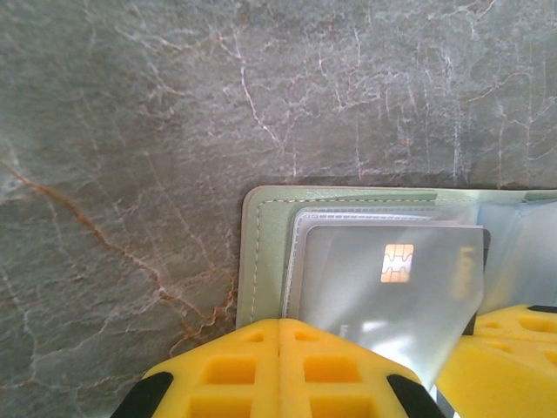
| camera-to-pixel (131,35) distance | 6 centimetres |
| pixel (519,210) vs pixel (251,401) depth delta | 6 centimetres |
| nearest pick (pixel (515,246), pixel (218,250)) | Pixel (218,250) |
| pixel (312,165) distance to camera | 9 centimetres |
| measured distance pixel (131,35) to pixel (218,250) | 5 centimetres |
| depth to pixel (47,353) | 7 centimetres |
